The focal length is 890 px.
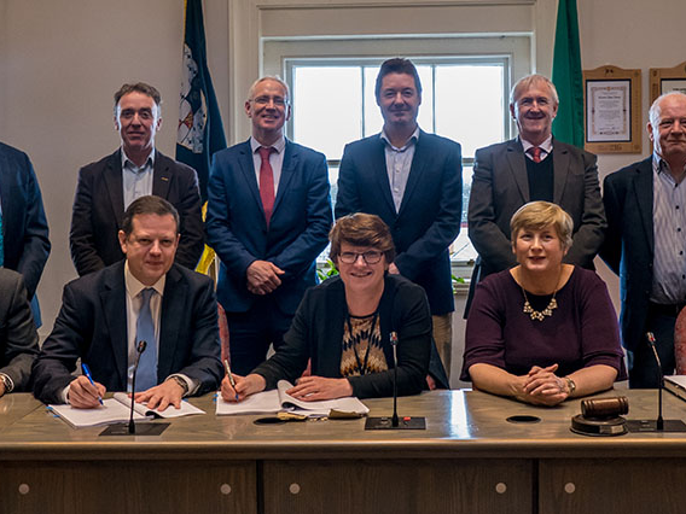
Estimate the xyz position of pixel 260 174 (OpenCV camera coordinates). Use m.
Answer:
(-0.31, -0.31, 3.37)

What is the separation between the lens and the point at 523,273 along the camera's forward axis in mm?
2626

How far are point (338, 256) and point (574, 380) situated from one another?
755 millimetres

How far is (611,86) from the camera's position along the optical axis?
427 centimetres

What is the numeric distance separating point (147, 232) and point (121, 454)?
2.83 feet

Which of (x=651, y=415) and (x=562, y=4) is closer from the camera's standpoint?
(x=651, y=415)

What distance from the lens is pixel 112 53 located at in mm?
4471

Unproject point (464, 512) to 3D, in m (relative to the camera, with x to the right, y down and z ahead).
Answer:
(0.26, 0.54, 1.88)

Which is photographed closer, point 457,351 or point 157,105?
point 157,105

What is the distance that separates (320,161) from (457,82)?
1.42 m

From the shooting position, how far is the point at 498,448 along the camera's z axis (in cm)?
186

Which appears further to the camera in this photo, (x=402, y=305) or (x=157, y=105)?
(x=157, y=105)

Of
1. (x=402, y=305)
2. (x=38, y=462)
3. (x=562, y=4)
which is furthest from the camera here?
(x=562, y=4)

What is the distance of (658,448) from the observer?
185 cm

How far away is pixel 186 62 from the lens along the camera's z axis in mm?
4219

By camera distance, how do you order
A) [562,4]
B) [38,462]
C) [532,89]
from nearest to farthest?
[38,462] < [532,89] < [562,4]

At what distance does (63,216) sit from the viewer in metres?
4.52

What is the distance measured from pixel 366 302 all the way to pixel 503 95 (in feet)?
7.30

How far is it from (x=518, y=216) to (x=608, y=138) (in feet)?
6.29

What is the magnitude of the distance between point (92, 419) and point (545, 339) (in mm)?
1262

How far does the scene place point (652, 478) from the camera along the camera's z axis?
1869 mm

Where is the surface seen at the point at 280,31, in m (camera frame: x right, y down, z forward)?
(-0.31, -1.13, 4.45)

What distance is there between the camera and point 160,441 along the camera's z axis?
1.93 meters
